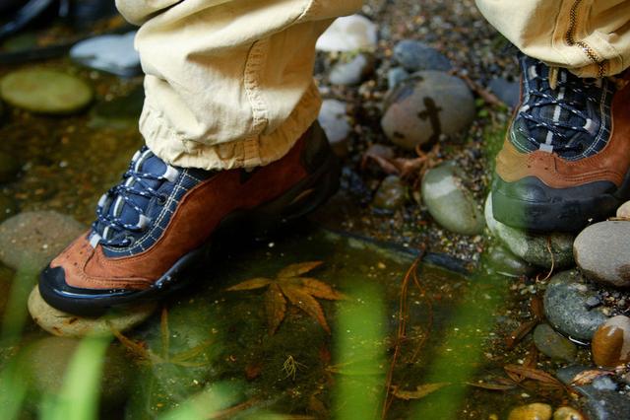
estimated depth of the brown and navy hiking boot at (181,224): 0.888 meters
the black rubber sole at (225,228) depth value: 0.919 meters
depth to the large round stone at (85,323): 0.885 meters
point (578,224) distance from viewpoint: 0.856 meters
point (529,102) distance to camera: 0.879 meters
the black rubber sole at (225,228) to the large round stone at (85,323) straight line: 0.141 meters
camera depth of point (145,285): 0.887 meters
